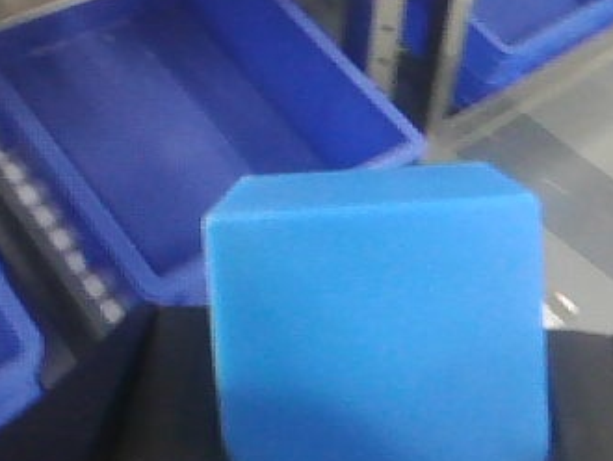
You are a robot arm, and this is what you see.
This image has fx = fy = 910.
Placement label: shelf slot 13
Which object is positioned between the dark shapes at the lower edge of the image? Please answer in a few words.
A light blue block.
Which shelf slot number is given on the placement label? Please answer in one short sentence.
The placement label gives shelf slot 13.
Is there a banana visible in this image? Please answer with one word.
No
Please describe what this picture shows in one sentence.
The picture shows a light blue block close to the camera between dark shapes, with an empty dark blue bin and parts of other blue bins on a metallic structure in the blurred background.
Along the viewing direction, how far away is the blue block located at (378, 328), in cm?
Around 9.9 cm.
